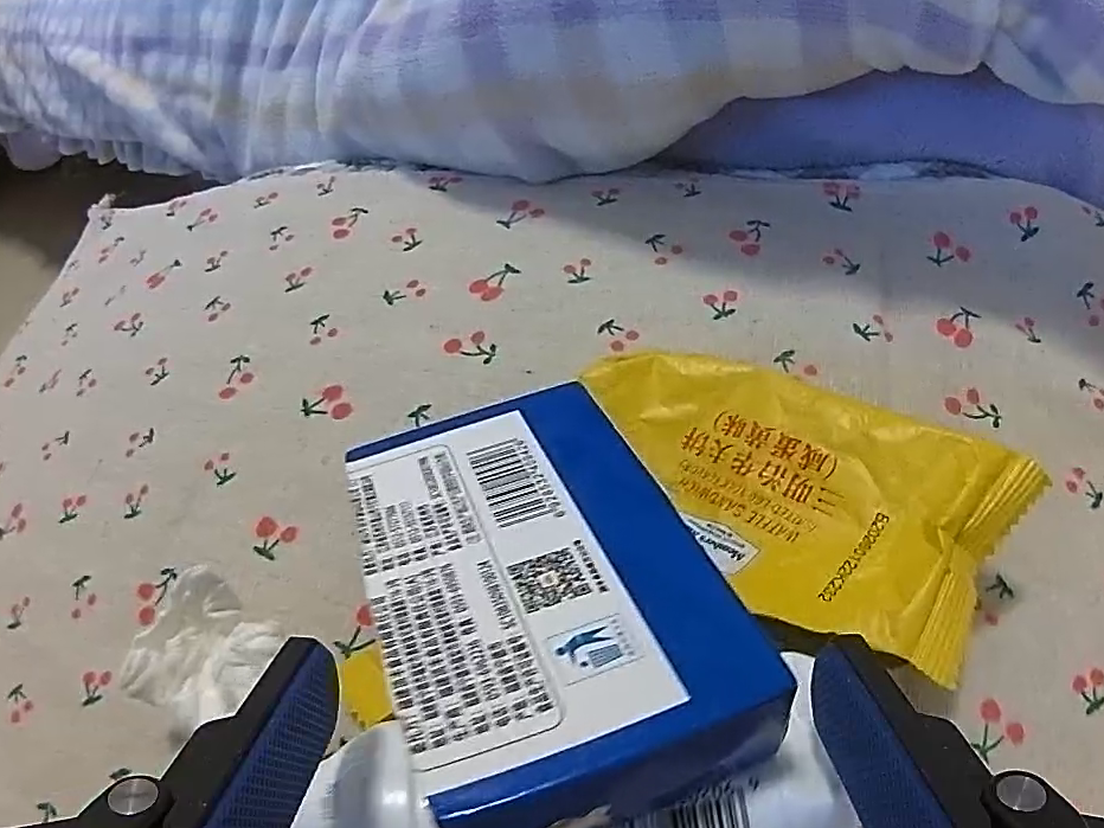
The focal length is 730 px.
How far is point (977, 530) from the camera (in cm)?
14.5
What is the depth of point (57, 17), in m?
0.490
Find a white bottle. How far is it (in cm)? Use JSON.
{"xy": [365, 826], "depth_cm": 11.4}
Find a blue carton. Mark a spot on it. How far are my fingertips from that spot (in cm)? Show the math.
Where the fingertips would meet: at (584, 656), depth ~ 12.9 cm
Blue carton: at (575, 666), depth ~ 10.6 cm
Ahead = object depth - fingertip depth = 10.6 - 12.9 = -2.3 cm
Right of the fingertips ~ -0.2 cm
Down from the fingertips ~ -0.5 cm
Straight-line distance = sqrt(ahead**2 + right**2 + down**2) = sqrt((-2.3)**2 + (-0.2)**2 + (-0.5)**2) = 2.4 cm
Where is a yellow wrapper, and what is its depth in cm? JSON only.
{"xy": [845, 517], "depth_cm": 15.7}
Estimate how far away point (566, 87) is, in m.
0.215
